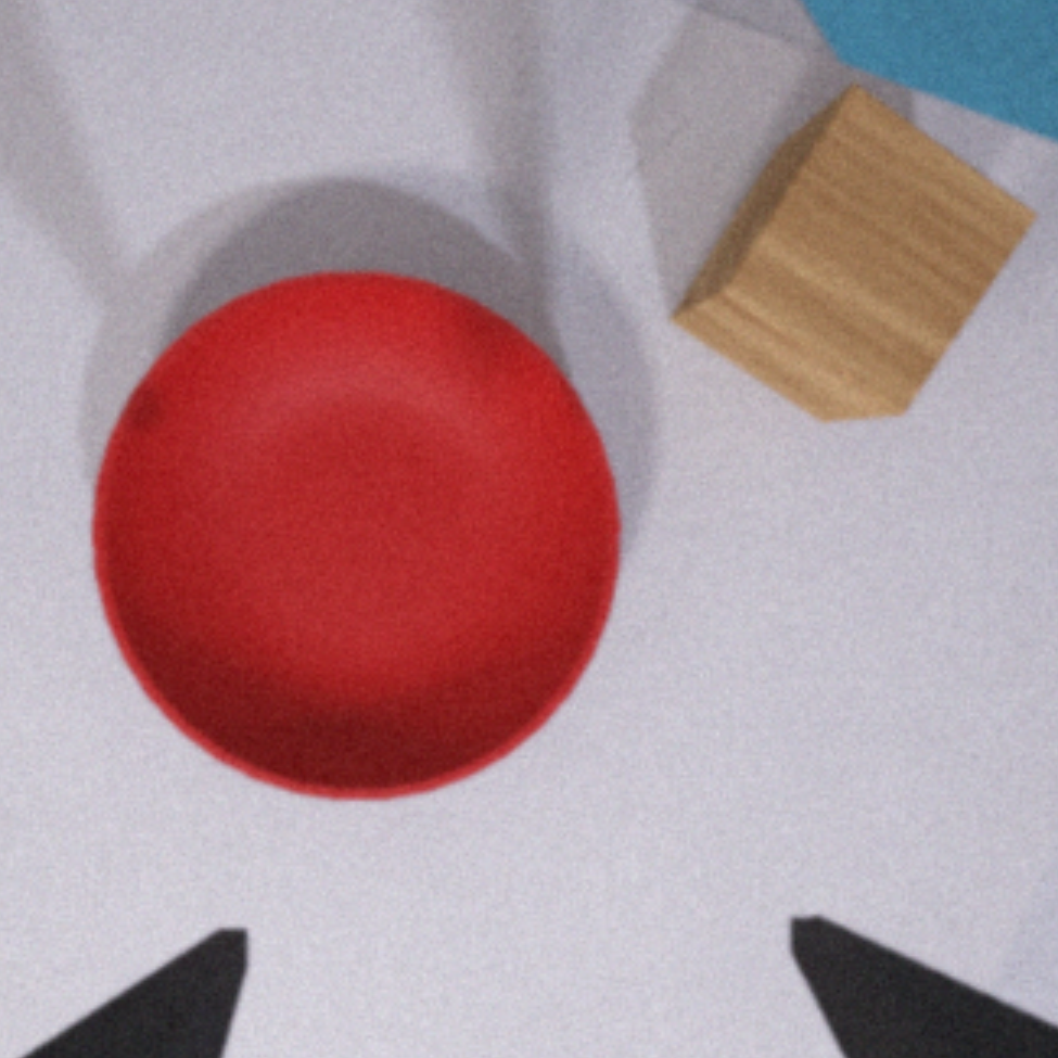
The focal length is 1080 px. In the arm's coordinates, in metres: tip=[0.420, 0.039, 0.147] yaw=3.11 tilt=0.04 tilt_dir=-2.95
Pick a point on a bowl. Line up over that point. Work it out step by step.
Bowl: at (356, 535)
Spot straight below the gripper: (475, 754)
Gap right in the picture ≈ -0.030 m
Gap up in the picture ≈ 0.059 m
Picture right, in the arm's axes = (cos(yaw), sin(yaw)) = (cos(3.11), sin(3.11)) = (-1.000, 0.032)
Picture up, in the arm's axes = (-sin(yaw), cos(yaw)) = (-0.032, -1.000)
Move = gap right × picture right + gap up × picture up = -0.030 × (-1.000, 0.032) + 0.059 × (-0.032, -1.000) = (0.028, -0.060) m
Target = tip + move = (0.420, 0.039) + (0.028, -0.060) = (0.448, -0.021) m
Distance to move = √(0.028² + (-0.060)²) = 0.066 m
Lined up to begin with (within 0.02 m)? 0.066 ≥ 0.02, so no
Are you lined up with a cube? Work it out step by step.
Cube: at (854, 262)
Spot straight below the gripper: (475, 754)
Gap right in the picture ≈ 0.077 m
Gap up in the picture ≈ 0.116 m
Picture right, in the arm's axes = (cos(yaw), sin(yaw)) = (cos(3.11), sin(3.11)) = (-1.000, 0.032)
Picture up, in the arm's axes = (-sin(yaw), cos(yaw)) = (-0.032, -1.000)
Move = gap right × picture right + gap up × picture up = 0.077 × (-1.000, 0.032) + 0.116 × (-0.032, -1.000) = (-0.081, -0.114) m
Target = tip + move = (0.420, 0.039) + (-0.081, -0.114) = (0.339, -0.075) m
Distance to move = √((-0.081)² + (-0.114)²) = 0.140 m
Lined up (within 0.02 m)? 0.140 ≥ 0.02, so no
